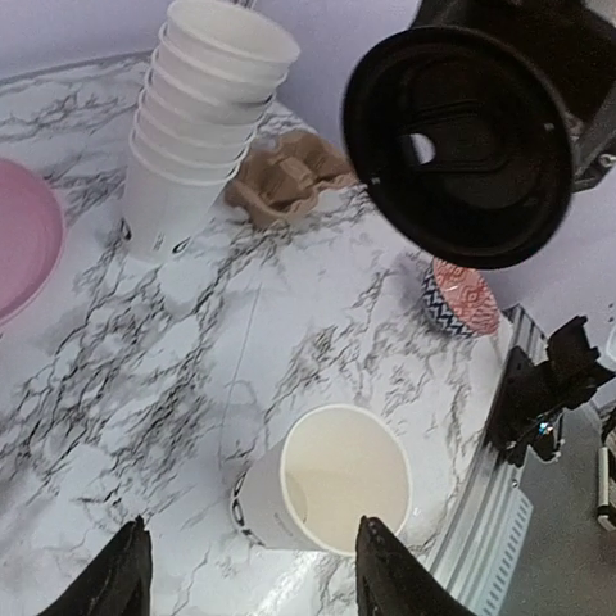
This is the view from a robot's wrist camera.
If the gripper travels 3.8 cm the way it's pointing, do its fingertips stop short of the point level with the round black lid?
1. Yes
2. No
1
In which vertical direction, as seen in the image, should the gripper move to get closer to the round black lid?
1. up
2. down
1
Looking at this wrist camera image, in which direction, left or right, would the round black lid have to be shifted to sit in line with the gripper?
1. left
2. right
1
